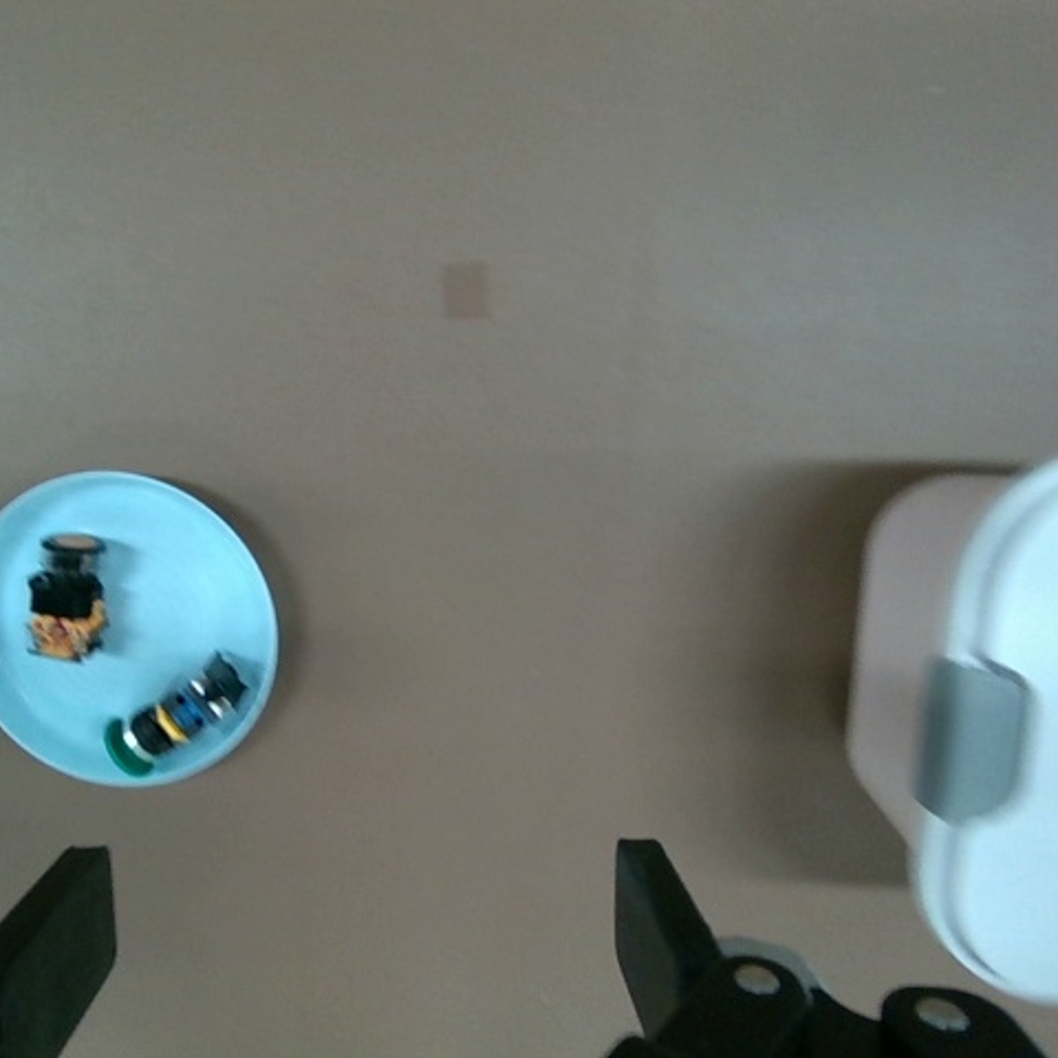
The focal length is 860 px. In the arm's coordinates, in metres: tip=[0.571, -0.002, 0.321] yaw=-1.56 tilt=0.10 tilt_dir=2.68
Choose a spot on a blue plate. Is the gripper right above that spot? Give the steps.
Blue plate: pixel (184, 585)
Spot straight below the gripper: (431, 546)
Gap right in the picture ≈ -0.145 m
Gap up in the picture ≈ -0.021 m
Picture right, in the arm's axes = (cos(yaw), sin(yaw)) = (cos(-1.56), sin(-1.56)) = (0.011, -1.000)
Picture up, in the arm's axes = (-sin(yaw), cos(yaw)) = (1.000, 0.011)
Move = gap right · picture right + gap up · picture up = -0.145 · (0.011, -1.000) + (-0.021) · (1.000, 0.011) = (-0.023, 0.145) m
New position = tip + move = (0.571, -0.002) + (-0.023, 0.145) = (0.548, 0.143) m
Distance to move = √((-0.023)² + 0.145²) = 0.147 m
Lined up (within 0.02 m)? 0.147 ≥ 0.02, so no
